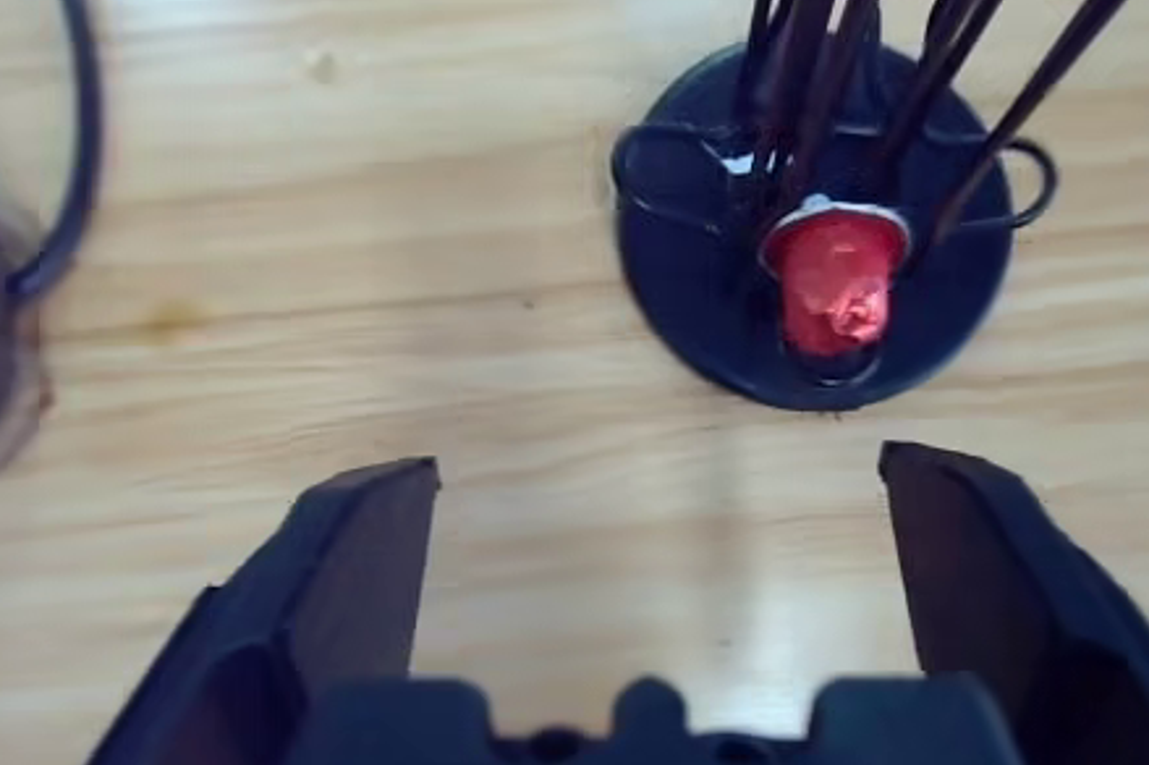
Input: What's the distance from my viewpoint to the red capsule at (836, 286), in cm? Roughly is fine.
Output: approx. 18 cm
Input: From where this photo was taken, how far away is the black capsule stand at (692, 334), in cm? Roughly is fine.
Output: approx. 22 cm
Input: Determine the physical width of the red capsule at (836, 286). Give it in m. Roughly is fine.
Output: approx. 0.03 m
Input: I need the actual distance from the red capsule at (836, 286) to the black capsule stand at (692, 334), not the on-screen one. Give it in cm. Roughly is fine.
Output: approx. 5 cm
